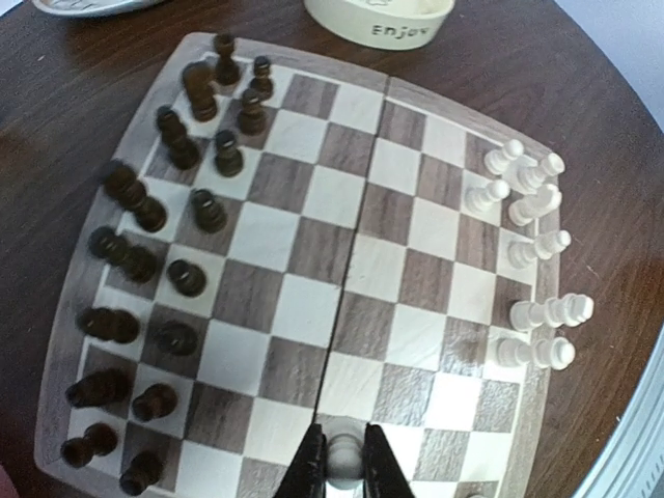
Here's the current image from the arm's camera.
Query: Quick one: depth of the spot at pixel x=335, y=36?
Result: 243 millimeters
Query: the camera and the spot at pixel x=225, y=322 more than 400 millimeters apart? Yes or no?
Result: no
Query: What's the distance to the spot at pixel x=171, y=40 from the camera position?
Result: 215 millimeters
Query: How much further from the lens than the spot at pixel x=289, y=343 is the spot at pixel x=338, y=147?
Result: 29 millimeters
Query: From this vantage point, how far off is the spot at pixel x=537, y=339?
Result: 190 millimeters
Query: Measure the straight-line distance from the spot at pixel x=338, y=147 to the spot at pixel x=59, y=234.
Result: 182 millimeters
